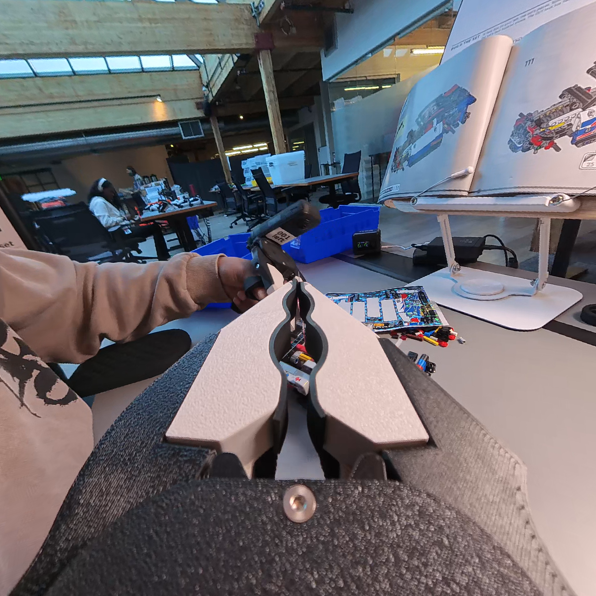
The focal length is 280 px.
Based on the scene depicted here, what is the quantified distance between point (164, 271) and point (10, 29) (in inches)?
229.86

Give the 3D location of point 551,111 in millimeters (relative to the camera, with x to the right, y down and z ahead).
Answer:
(289, -212, 324)

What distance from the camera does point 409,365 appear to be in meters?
0.083

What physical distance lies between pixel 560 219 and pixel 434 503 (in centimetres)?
281.3

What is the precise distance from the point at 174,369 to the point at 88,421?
1.211 feet

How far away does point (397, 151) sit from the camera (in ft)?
1.718

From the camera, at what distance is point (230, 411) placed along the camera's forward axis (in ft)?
0.227

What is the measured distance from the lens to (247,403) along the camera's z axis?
71 mm

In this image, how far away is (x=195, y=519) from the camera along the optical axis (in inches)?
1.81

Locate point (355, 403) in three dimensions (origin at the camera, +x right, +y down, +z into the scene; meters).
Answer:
(0.015, 0.028, 0.071)

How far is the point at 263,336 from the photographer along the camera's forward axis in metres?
0.095

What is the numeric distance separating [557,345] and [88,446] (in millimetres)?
571

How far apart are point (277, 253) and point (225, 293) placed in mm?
121

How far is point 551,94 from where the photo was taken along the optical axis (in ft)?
1.070

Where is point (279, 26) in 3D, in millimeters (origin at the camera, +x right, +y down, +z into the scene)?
(-317, -4706, 5061)

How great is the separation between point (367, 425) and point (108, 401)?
45.0cm

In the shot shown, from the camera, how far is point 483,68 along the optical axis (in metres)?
0.378

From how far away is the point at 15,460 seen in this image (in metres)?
0.236
